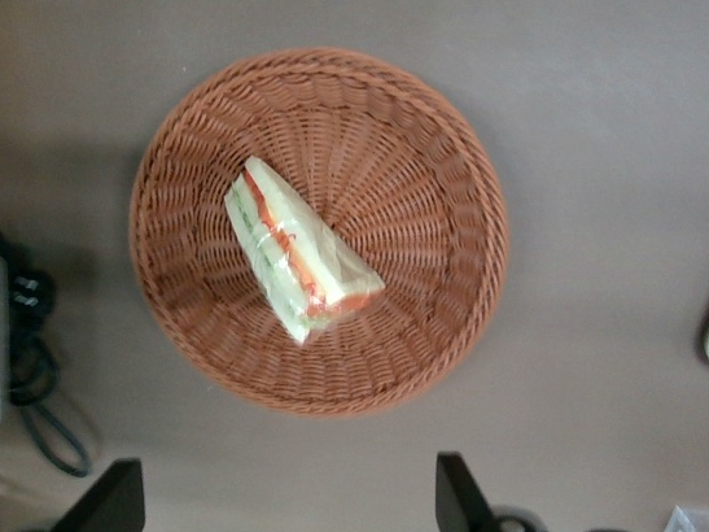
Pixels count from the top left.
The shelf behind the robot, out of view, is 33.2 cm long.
Question: Tell me the distance between the basket at (434, 191) and point (491, 227). (in cm)
Answer: The estimated distance from point (491, 227) to the basket at (434, 191) is 6.4 cm.

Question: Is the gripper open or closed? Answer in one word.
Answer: Open

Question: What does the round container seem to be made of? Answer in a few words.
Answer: Woven wicker

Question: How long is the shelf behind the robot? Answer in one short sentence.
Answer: The shelf behind the robot is 33.2 cm long.

Question: Note to self: check how much farther point (274, 328) is from the camera than point (491, 227). (in cm)
Answer: The depth gap between point (491, 227) and the farther point (274, 328) is 8.5 cm.

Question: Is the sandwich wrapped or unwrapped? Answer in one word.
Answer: Wrapped

